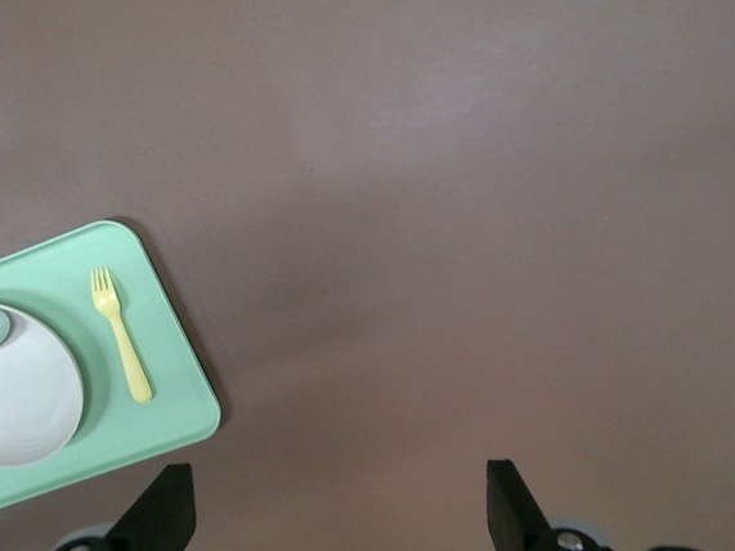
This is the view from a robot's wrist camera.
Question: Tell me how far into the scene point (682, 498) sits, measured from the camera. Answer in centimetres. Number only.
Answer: 59.1

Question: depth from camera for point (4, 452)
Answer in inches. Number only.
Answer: 23.0

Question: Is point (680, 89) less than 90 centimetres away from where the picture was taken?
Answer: Yes.

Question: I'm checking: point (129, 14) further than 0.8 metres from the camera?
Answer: No.

